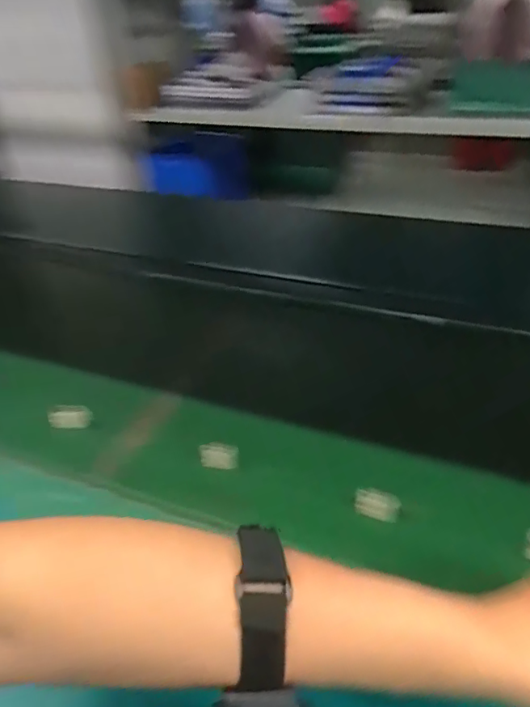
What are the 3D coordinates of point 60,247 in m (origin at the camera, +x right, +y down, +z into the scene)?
(-0.373, -0.193, 0.950)

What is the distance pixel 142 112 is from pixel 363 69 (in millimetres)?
1028

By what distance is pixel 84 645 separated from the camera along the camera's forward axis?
236 millimetres

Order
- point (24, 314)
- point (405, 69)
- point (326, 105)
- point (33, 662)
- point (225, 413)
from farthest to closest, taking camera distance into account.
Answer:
point (326, 105)
point (405, 69)
point (24, 314)
point (225, 413)
point (33, 662)

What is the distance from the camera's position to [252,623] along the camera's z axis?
23.7 centimetres

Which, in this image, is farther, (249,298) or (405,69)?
(405,69)

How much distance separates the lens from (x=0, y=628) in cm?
22.4

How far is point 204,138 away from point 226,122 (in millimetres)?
273

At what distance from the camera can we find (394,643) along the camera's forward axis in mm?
248

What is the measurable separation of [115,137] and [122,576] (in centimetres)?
277.3

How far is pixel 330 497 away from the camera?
1.602 feet

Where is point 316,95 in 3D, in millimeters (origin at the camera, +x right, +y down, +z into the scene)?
(219, -1101, 2228)

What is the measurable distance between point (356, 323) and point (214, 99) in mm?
1985

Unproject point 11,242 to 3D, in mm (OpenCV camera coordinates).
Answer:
(-492, -216, 1016)

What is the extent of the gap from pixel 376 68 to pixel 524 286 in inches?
54.53

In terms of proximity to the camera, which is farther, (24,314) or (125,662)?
(24,314)

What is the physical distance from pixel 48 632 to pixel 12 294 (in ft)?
3.05

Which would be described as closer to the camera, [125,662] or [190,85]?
[125,662]

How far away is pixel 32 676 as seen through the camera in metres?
0.24

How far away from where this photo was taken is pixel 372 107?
2.10m

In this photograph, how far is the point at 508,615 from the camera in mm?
256

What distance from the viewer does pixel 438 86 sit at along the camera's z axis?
2344mm

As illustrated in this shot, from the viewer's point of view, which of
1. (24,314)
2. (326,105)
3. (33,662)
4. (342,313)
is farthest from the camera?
(326,105)
